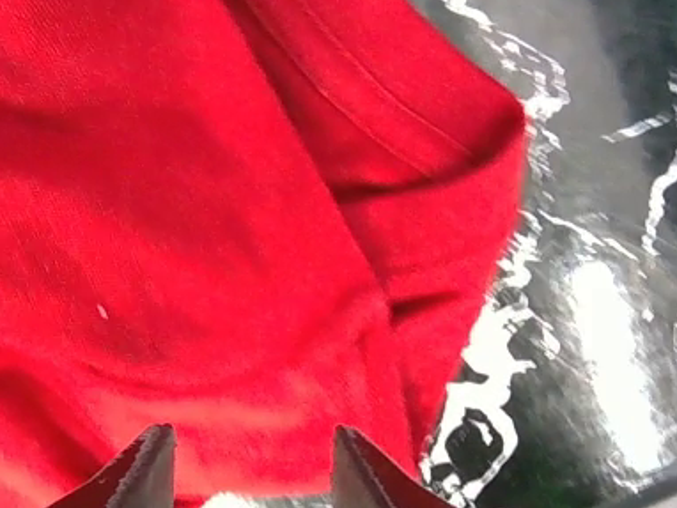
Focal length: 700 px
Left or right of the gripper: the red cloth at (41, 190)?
left
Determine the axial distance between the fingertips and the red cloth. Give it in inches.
1.4
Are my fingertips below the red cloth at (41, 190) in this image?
yes
